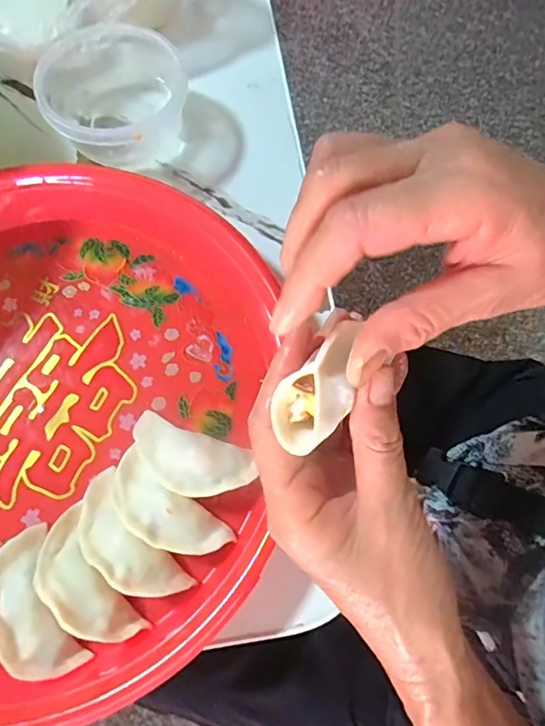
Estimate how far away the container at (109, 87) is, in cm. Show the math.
Opposite edges: (32, 88), (188, 88)
Physical span ≈ 11.3 cm
Span in pixels = 188 - 32 = 156 px
Focal length ≈ 490 px
Distance from the camera = focal length · physical span / span in pixels = 490 · 11.3 / 156 = 35.5 cm
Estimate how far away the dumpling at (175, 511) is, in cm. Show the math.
Opposite edges: (118, 463), (217, 550)
Physical span ≈ 7.4 cm
Span in pixels = √((217 - 118)² + (550 - 463)²) = 132 px
Distance from the camera = focal length · physical span / span in pixels = 490 · 7.4 / 132 = 27.5 cm
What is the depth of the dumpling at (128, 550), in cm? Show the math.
Opposite edges: (93, 479), (175, 594)
Physical span ≈ 7.8 cm
Span in pixels = √((175 - 93)² + (594 - 479)²) = 141 px
Distance from the camera = focal length · physical span / span in pixels = 490 · 7.8 / 141 = 27.1 cm
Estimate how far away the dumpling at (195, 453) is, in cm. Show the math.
Opposite edges: (133, 429), (256, 478)
Physical span ≈ 7.7 cm
Span in pixels = √((256 - 133)² + (478 - 429)²) = 132 px
Distance from the camera = focal length · physical span / span in pixels = 490 · 7.7 / 132 = 28.6 cm
